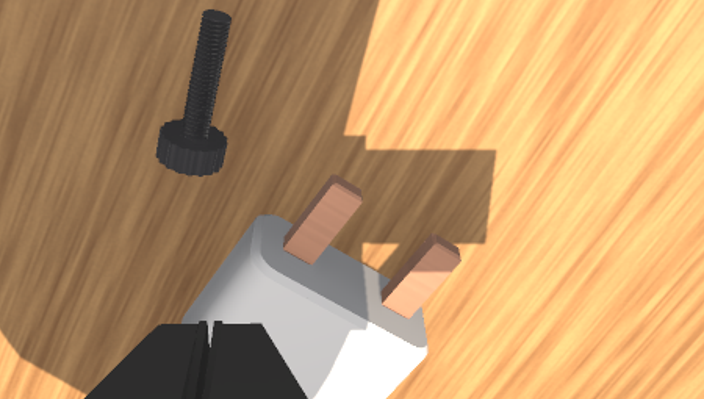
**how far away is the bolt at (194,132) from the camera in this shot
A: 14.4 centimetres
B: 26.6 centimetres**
A: 14.4 centimetres

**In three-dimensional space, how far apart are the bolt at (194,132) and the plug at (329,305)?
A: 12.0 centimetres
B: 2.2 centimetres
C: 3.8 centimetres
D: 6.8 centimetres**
C: 3.8 centimetres

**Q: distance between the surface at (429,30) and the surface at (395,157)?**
2.5 centimetres

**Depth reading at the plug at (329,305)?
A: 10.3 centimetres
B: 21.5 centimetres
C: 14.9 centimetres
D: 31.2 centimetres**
C: 14.9 centimetres

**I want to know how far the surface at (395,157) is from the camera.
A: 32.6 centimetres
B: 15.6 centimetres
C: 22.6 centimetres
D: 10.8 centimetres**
B: 15.6 centimetres

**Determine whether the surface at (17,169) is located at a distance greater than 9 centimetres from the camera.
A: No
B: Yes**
B: Yes

